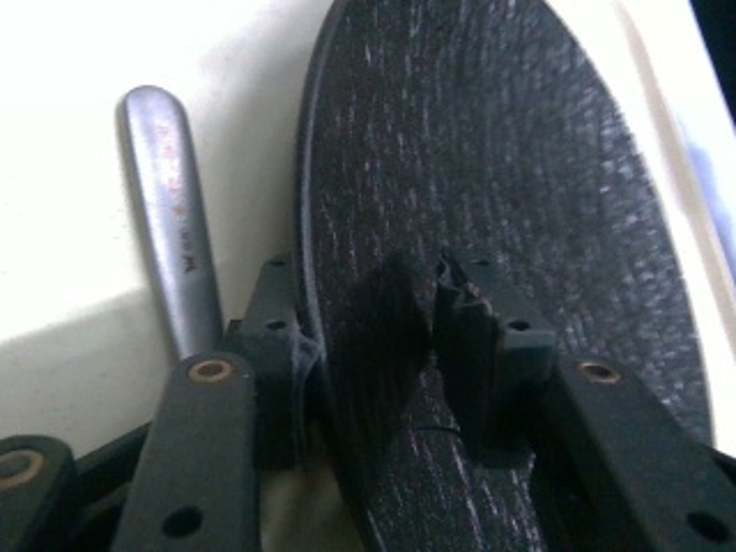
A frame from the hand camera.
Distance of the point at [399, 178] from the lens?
around 4.6 in
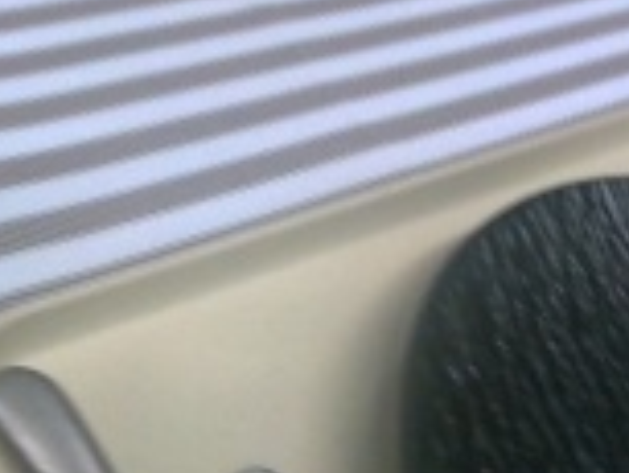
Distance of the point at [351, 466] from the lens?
around 8.2 in
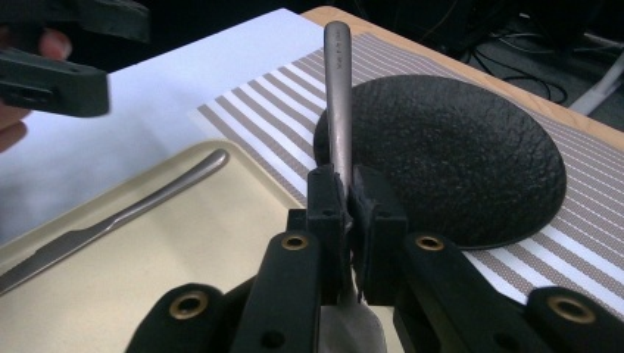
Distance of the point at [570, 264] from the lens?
around 9.0 in
